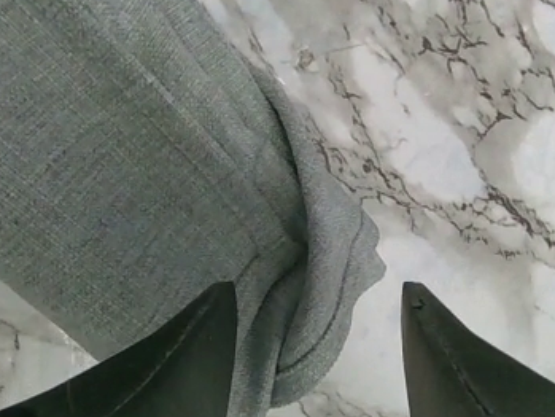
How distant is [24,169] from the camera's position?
0.156 m

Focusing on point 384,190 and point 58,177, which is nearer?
point 58,177

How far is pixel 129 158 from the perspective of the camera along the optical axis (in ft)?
0.540

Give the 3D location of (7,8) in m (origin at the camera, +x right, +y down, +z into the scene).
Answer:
(-0.060, -0.045, 0.147)

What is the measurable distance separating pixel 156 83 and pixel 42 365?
90mm

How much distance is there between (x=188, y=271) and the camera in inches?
6.99

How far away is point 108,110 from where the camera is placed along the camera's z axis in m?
0.160

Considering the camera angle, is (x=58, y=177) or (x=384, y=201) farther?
(x=384, y=201)

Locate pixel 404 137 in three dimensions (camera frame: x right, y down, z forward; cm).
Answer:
(4.3, -2.4, 20.8)

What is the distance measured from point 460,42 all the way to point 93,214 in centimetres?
12.9

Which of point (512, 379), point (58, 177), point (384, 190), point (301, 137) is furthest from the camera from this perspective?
point (384, 190)

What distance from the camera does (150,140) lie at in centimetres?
16.5

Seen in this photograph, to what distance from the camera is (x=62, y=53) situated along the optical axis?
0.153 m

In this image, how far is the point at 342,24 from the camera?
189mm

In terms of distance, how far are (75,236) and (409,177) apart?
11.0 centimetres

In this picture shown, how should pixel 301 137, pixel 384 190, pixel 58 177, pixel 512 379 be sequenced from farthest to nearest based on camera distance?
1. pixel 384 190
2. pixel 301 137
3. pixel 58 177
4. pixel 512 379

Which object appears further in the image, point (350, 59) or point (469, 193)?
point (469, 193)

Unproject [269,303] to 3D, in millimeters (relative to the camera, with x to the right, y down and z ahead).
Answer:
(-2, 28, 185)

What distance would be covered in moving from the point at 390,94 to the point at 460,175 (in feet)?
0.141

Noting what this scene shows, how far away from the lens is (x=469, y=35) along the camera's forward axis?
0.674 ft

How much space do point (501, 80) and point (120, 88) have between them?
0.131 meters

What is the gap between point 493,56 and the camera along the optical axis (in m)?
0.211

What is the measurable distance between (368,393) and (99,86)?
0.487ft
